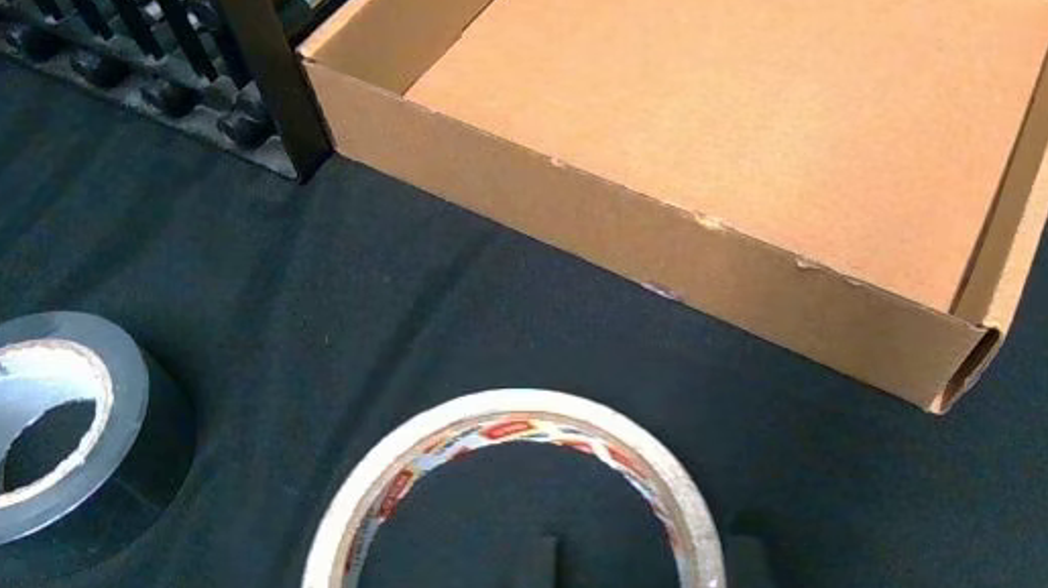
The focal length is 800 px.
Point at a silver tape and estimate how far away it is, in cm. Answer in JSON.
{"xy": [90, 499], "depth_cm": 17.3}
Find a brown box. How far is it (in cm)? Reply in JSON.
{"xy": [768, 70], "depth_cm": 27.7}
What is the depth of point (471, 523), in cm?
19.1
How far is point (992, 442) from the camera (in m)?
0.201
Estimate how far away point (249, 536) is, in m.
0.190
